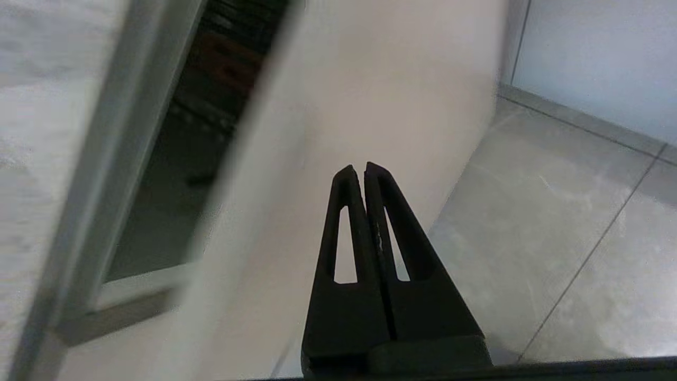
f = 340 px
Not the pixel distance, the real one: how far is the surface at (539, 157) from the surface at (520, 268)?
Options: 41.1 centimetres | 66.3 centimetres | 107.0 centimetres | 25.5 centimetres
25.5 centimetres
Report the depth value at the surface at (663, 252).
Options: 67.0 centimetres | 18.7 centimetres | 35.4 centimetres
67.0 centimetres
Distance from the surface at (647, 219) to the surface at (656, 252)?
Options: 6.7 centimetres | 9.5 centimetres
6.7 centimetres
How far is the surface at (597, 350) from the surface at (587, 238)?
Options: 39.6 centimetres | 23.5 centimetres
23.5 centimetres
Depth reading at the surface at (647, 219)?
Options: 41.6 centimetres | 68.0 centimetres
68.0 centimetres
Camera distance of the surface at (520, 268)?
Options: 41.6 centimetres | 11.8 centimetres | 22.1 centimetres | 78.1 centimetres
78.1 centimetres
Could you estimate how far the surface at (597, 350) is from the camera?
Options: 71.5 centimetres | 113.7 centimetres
71.5 centimetres
